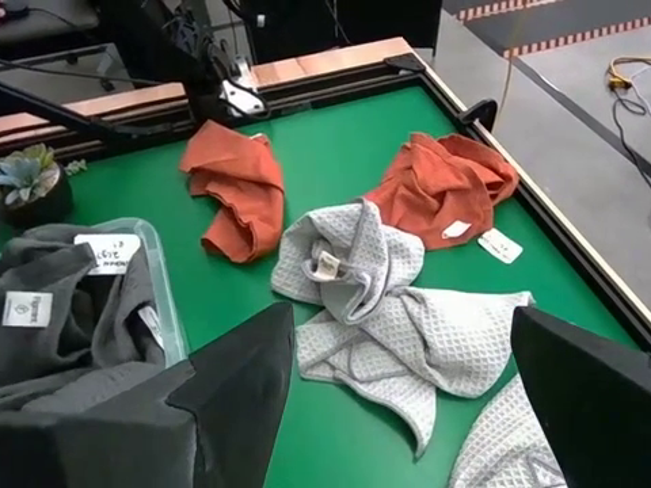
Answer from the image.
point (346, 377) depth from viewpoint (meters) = 0.44
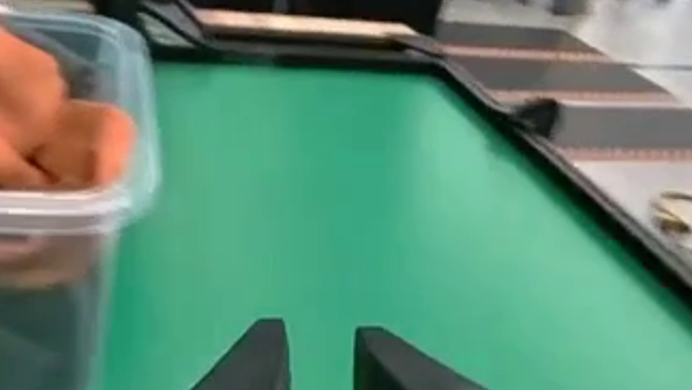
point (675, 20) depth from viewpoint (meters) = 5.34
